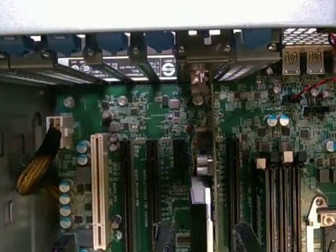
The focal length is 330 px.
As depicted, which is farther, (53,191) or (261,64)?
(53,191)

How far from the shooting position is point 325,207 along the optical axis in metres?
0.257

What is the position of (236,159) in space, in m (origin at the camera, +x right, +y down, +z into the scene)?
(0.052, 0.026, 0.250)

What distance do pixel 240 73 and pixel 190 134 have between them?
0.078 m

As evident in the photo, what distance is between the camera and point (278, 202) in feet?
0.834

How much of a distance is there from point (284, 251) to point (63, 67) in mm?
212

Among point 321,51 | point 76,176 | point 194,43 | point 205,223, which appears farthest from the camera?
point 76,176

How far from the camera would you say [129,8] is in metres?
0.106

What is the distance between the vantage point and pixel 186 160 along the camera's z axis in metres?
0.257

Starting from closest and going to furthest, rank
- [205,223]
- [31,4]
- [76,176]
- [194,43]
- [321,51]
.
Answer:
[31,4], [194,43], [205,223], [321,51], [76,176]

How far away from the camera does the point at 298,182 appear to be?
25.3 cm

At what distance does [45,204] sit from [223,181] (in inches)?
5.37

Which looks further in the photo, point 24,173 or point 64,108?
point 64,108

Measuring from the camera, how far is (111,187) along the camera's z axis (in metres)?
0.263

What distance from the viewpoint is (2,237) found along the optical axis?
19.8cm

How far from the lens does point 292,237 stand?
0.258m

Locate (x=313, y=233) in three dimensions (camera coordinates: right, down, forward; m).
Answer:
(0.114, 0.084, 0.257)

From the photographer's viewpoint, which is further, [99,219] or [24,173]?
[99,219]

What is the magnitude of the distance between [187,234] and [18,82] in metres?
0.166

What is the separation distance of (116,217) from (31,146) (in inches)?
3.28

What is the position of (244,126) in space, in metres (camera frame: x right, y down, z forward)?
(0.060, 0.000, 0.257)

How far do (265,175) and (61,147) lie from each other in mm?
145

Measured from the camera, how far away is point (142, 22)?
10.6 centimetres
